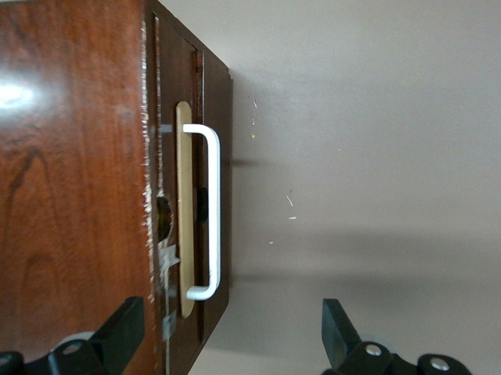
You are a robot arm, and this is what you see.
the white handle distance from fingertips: 5.1in
